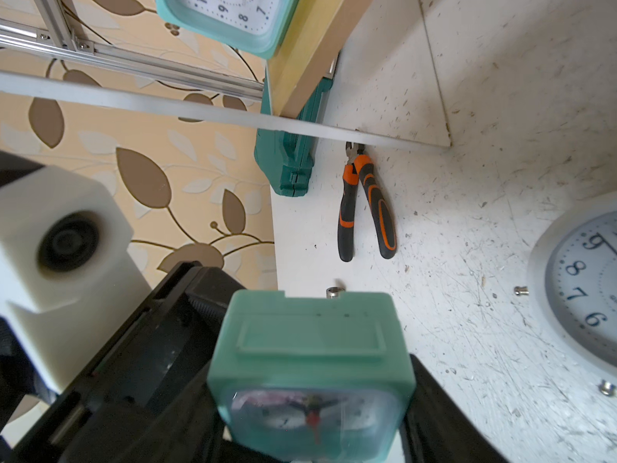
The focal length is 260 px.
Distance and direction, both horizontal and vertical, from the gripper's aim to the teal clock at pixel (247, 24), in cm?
Left by 3.3 centimeters and up by 11.6 centimeters
